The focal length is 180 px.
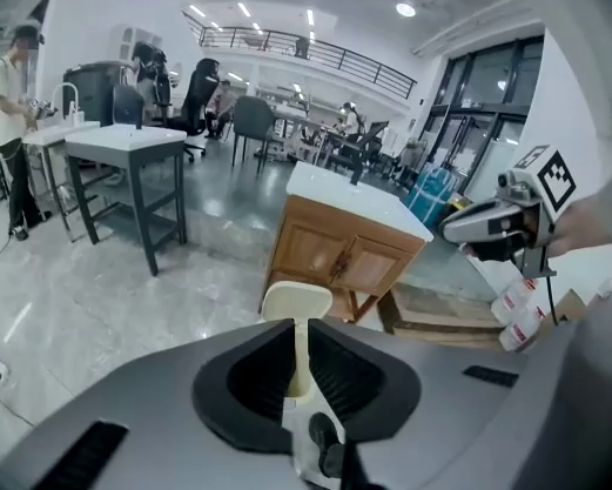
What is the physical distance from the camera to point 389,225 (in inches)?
24.28

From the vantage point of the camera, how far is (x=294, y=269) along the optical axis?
0.76 metres

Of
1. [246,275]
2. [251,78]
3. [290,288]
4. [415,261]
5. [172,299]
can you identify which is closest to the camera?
[290,288]

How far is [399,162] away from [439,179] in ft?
10.13

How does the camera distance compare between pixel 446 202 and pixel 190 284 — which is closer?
pixel 190 284

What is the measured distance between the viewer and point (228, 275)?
113.1 cm

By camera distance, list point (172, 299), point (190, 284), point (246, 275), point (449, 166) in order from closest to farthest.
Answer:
point (172, 299) < point (190, 284) < point (246, 275) < point (449, 166)

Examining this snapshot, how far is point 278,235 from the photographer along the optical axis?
0.66m

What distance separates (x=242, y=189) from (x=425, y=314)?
179.9cm

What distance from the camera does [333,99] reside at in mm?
4736

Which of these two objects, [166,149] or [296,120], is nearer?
[166,149]

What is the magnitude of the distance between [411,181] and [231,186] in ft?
16.59

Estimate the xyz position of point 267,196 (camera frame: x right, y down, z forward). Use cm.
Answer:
(-34.9, -43.3, 153.4)

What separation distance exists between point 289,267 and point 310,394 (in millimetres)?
477

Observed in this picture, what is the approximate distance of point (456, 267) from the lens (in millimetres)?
1723

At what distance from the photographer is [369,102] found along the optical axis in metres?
4.71

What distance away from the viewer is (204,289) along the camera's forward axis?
98.7cm

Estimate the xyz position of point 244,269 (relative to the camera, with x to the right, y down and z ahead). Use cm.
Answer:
(-43.2, 17.8, 121.5)

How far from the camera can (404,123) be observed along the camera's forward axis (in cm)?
480.7

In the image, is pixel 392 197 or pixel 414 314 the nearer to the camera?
pixel 392 197

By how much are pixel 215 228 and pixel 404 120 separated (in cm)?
681.2

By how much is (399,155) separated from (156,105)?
18.817ft

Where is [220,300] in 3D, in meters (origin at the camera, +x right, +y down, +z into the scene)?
(-0.508, 0.334, 0.975)
